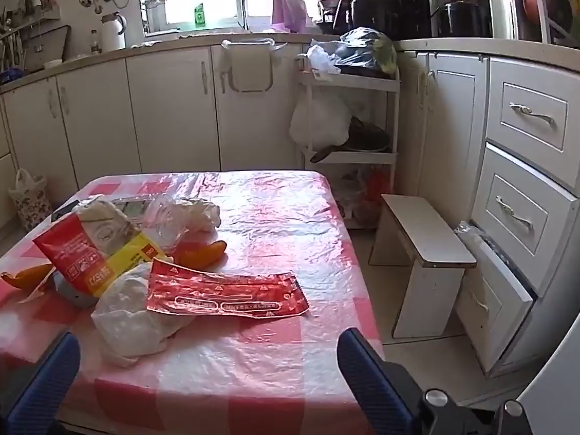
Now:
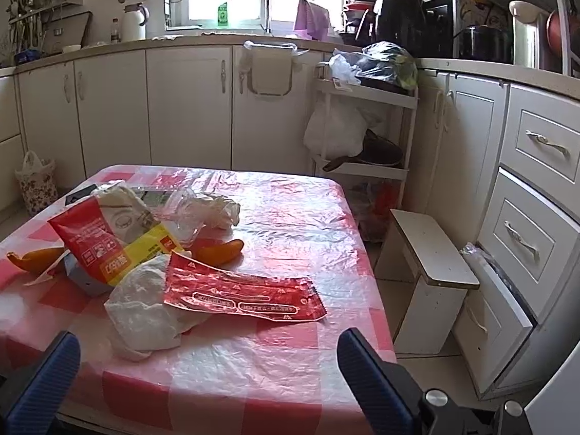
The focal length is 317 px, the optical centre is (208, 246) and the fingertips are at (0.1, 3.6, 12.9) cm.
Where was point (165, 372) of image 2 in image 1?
[152, 375]
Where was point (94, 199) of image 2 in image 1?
[75, 215]
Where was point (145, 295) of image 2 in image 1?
[129, 303]
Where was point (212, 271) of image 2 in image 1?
[195, 274]
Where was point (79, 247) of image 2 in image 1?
[64, 263]
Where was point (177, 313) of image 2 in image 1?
[161, 318]
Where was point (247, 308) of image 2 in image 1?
[230, 308]
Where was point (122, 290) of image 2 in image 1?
[106, 300]
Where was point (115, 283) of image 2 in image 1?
[100, 294]
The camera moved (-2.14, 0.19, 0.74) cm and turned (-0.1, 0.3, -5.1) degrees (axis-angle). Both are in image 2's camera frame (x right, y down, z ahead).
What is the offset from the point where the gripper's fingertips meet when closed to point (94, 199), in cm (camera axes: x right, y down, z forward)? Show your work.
In image 1: (75, 215)
Lens distortion: too large to triangulate
Depth by eye ≈ 28.2 cm
Right of the camera ≈ -10.8 cm
Down from the camera ≈ -4.5 cm
Offset = (right, down, depth) - fingertips = (-10.8, -4.5, 28.2) - (0.1, 3.6, 12.9) = (-10.9, -8.1, 15.3) cm
Between the fingers? no
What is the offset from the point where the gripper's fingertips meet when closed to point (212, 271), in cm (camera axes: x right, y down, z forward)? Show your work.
In image 1: (195, 274)
Lens distortion: small
Corrected for the turn = (195, 274) rotated by (0.1, -0.3, 5.1) degrees = (191, 272)
Parallax in x = 191 - 212 = -21 px
Pixels from centre = 191 - 208 = -17 px
Depth = (focal length * move right - pixels from centre * move ahead) / parallax = (317 * (-2.14) - (-17) * 0.74) / (-21) = (-678.38 - (-12.58)) / (-21) = -665.8 / (-21) = 31.7 cm
Right of the camera = (x - centre x) * depth / focal length = (212 - 208) * 31.7 / 317 = 0.4 cm
Down from the camera = (y - centre y) * depth / focal length = (271 - 246) * 31.7 / 317 = 2.5 cm
Offset = (right, down, depth) - fingertips = (0.4, 2.5, 31.7) - (0.1, 3.6, 12.9) = (0.3, -1.1, 18.8) cm
Between the fingers? no
